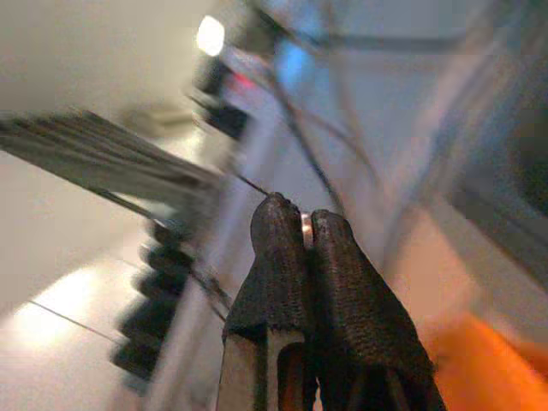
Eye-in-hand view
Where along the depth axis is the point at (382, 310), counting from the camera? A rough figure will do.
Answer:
6 cm
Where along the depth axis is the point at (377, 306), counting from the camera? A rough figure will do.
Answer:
6 cm
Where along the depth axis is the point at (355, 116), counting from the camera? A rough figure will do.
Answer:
43 cm
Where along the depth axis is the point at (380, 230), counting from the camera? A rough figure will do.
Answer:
46 cm
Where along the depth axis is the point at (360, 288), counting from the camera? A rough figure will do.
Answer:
6 cm
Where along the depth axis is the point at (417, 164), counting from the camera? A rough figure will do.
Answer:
43 cm
